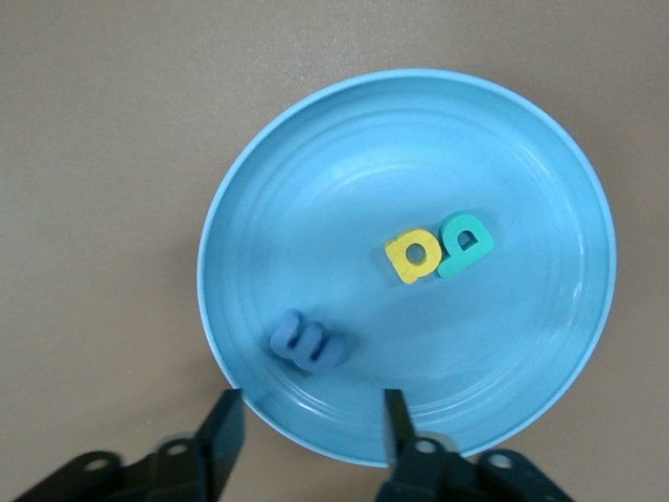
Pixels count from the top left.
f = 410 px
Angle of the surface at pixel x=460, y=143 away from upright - 71 degrees
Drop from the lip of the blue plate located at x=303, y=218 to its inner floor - 0.8 inches
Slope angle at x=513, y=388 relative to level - 33 degrees
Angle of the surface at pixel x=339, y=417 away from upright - 62 degrees
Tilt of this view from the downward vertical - 14 degrees
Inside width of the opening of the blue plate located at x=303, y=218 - 7.4 inches
